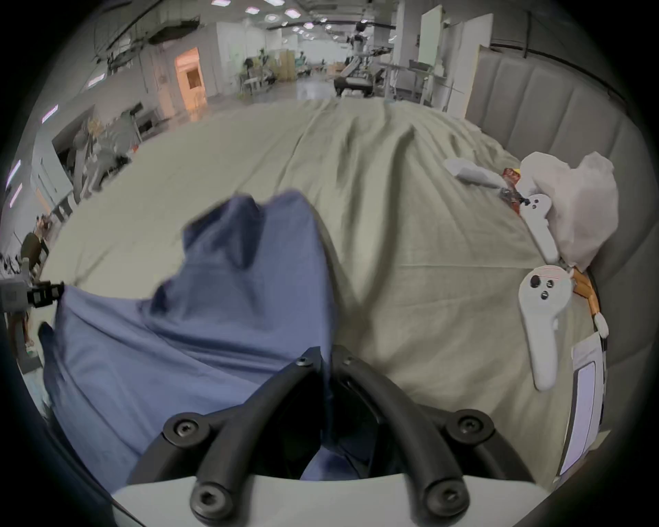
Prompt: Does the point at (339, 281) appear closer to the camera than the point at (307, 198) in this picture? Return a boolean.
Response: True

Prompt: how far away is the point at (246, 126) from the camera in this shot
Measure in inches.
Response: 15.4 in

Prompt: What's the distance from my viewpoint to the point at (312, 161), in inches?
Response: 10.1 in

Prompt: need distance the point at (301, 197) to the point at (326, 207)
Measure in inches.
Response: 1.1 in

